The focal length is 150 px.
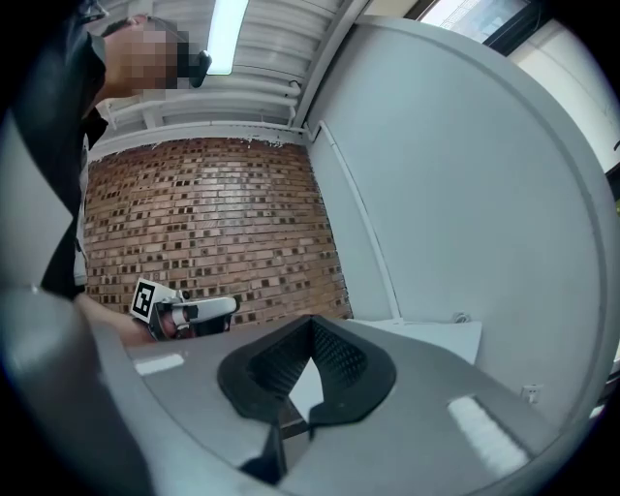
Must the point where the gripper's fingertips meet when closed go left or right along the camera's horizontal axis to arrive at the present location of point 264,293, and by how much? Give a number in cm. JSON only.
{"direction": "left", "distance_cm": 27.3}

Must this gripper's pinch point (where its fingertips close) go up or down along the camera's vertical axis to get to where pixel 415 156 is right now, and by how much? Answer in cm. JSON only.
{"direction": "up", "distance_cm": 42.2}

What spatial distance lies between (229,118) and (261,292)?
1.816m

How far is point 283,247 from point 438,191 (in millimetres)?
870

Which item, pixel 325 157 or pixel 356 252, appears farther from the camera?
pixel 325 157

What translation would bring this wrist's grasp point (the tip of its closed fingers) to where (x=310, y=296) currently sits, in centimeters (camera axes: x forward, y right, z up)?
(80.1, -0.6, -29.3)

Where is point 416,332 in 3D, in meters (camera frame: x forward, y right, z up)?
(0.458, 0.412, -0.358)

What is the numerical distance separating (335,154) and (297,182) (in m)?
0.383

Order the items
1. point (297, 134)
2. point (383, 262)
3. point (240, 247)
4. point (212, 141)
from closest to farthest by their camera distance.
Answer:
point (383, 262) → point (240, 247) → point (212, 141) → point (297, 134)

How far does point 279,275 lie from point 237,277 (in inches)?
9.76

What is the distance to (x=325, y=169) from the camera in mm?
1123

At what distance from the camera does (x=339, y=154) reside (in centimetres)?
91.9

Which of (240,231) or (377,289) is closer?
(377,289)

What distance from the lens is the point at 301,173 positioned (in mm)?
1232

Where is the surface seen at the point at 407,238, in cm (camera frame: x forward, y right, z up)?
(58.6, 42.2, 2.0)

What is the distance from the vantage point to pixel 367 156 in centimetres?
72.7

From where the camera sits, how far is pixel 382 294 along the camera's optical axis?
0.728 meters

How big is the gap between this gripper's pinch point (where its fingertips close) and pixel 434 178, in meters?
0.657

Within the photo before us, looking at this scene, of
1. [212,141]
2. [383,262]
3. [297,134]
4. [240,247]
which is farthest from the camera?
[297,134]

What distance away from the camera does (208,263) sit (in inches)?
29.04

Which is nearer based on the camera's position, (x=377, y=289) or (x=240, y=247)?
(x=377, y=289)

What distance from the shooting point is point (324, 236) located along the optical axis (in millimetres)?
1097

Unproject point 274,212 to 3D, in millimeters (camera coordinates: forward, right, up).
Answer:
(1006, -269, 217)

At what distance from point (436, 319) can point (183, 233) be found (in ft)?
4.521

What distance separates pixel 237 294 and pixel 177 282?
359 mm

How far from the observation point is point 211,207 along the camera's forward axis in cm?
84.1

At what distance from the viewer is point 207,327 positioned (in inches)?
7.08
